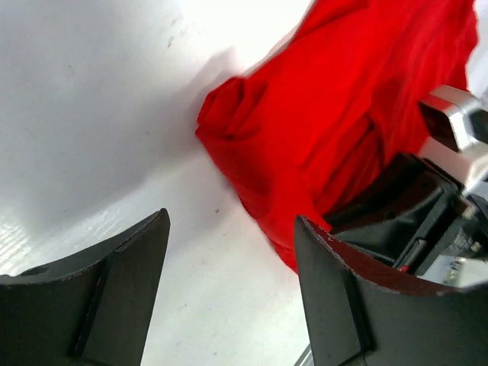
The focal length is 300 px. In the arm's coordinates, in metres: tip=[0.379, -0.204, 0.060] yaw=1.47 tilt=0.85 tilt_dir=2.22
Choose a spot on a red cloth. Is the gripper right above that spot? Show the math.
Red cloth: at (302, 133)
Spot straight below the gripper: (181, 191)
Gap right in the image ≈ 0.097 m
Gap up in the image ≈ 0.029 m
Image right, in the arm's axes = (cos(yaw), sin(yaw)) = (cos(1.47), sin(1.47)) = (0.101, 0.995)
Image up, in the arm's axes = (-sin(yaw), cos(yaw)) = (-0.995, 0.101)
Move = gap right × image right + gap up × image up = 0.097 × (0.101, 0.995) + 0.029 × (-0.995, 0.101) = (-0.019, 0.099) m
Target = tip + move = (0.379, -0.204) + (-0.019, 0.099) = (0.360, -0.105) m
Distance to move = √((-0.019)² + 0.099²) = 0.101 m
Lined up (within 0.02 m)? 0.101 ≥ 0.02, so no
